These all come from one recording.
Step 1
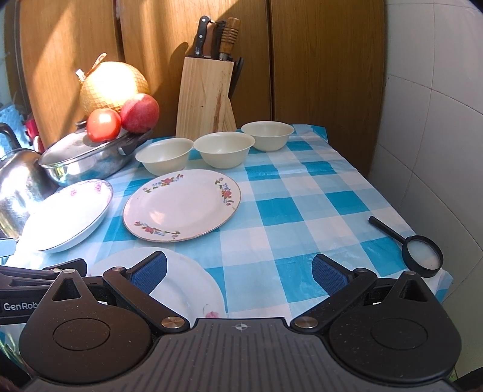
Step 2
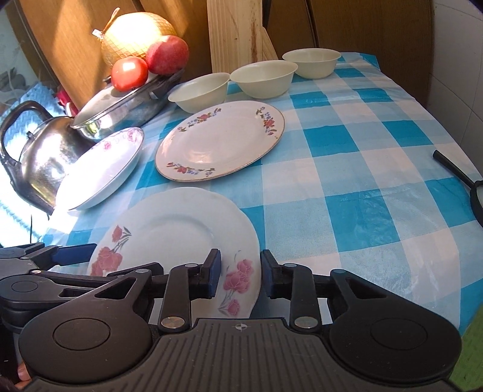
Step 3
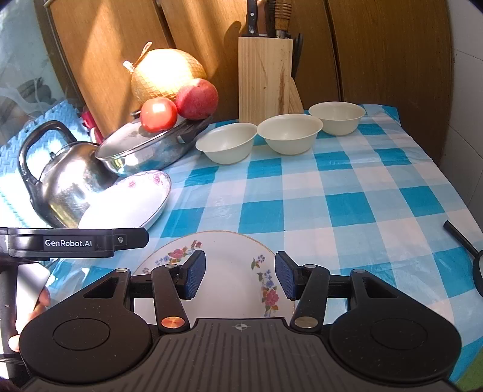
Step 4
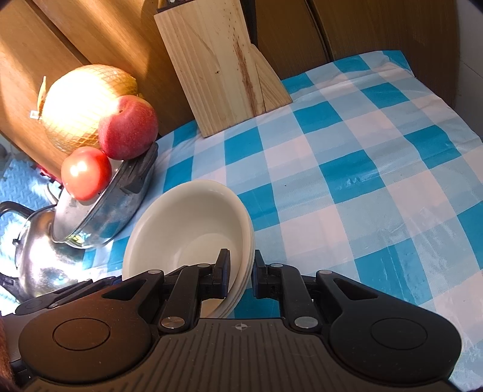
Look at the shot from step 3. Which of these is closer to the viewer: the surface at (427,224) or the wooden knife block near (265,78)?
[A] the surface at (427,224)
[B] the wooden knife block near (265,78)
A
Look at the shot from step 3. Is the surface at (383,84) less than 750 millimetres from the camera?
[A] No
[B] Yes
B
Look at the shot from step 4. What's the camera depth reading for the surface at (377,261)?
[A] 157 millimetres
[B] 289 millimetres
A
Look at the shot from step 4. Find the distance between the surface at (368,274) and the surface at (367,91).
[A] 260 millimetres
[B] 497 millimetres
A
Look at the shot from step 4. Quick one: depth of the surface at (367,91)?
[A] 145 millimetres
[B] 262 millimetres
B
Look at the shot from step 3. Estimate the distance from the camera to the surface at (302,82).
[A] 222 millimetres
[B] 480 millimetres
B
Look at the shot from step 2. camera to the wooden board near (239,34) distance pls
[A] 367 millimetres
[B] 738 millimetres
A
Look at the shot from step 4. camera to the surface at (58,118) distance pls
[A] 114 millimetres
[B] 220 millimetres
B
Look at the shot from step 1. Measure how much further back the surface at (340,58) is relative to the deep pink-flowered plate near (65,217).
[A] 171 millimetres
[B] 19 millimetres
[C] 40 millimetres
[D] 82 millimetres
A
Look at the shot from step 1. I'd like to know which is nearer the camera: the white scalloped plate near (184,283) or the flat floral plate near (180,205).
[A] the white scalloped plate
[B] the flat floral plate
A
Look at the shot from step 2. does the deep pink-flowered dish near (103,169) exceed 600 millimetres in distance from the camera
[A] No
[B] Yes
A
